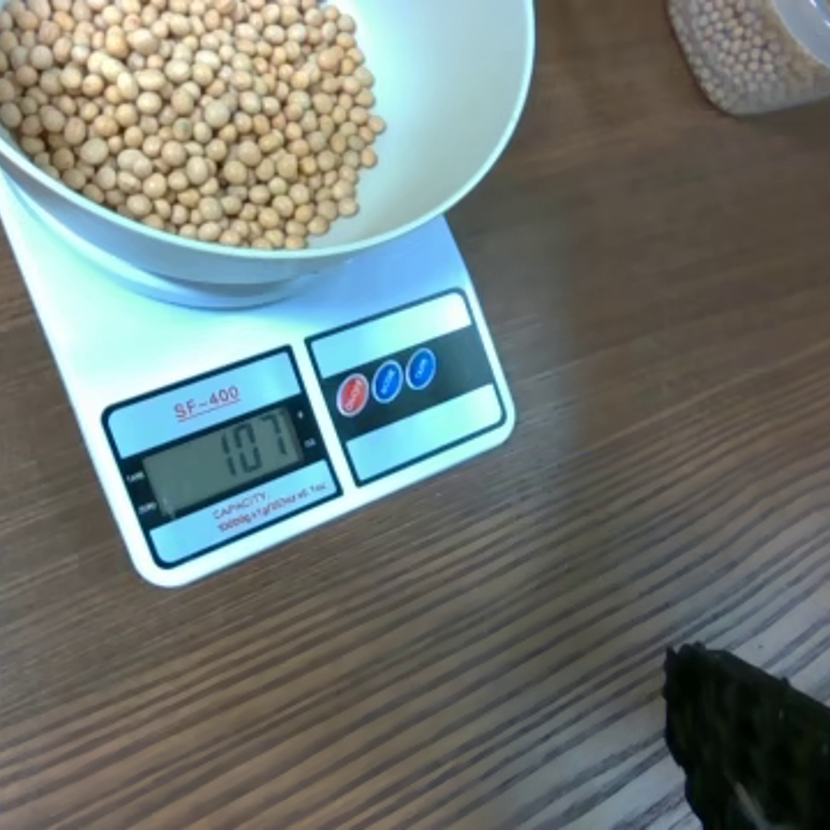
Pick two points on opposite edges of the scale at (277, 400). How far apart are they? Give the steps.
Real size ≈ 15.0 cm
Edge pixels: (61, 373), (447, 226)
Size in the image = √((447 - 61)² + (373 - 226)²) = 413 px
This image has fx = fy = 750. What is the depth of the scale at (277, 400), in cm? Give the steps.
Distance = focal length · real size / size in the image = 750 · 15.0 / 413 = 27.2 cm
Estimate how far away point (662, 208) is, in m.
0.352
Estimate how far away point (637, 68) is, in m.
0.364
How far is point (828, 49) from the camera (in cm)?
30.5
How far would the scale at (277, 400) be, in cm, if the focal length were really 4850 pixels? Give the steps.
Distance = focal length · real size / size in the image = 4850 · 15.0 / 413 = 176.2 cm
